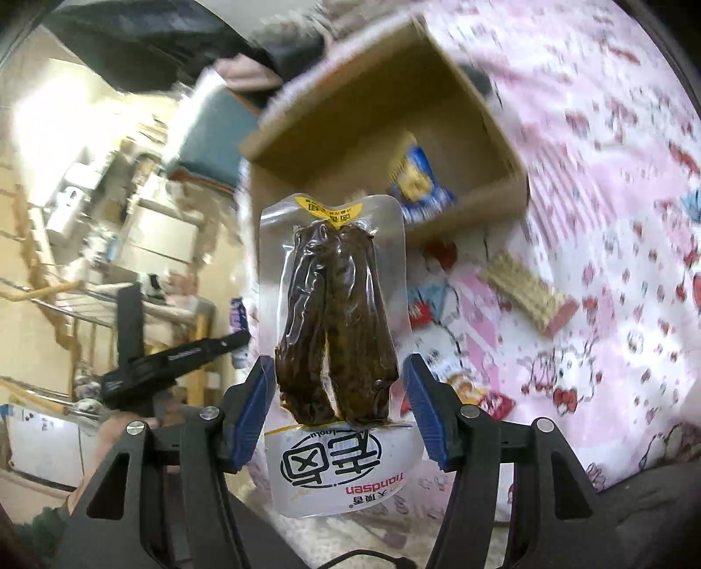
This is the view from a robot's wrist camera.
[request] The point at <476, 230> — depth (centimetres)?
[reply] Approximately 24.4 centimetres.
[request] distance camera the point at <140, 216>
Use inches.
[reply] The depth is 82.1 inches.
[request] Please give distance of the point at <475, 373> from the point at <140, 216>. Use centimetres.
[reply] It's about 293.8 centimetres.
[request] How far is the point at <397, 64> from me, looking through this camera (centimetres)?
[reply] 20.1 centimetres, roughly.
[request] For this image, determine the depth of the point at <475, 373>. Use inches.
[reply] It's 8.2 inches away.
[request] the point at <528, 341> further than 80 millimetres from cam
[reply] yes
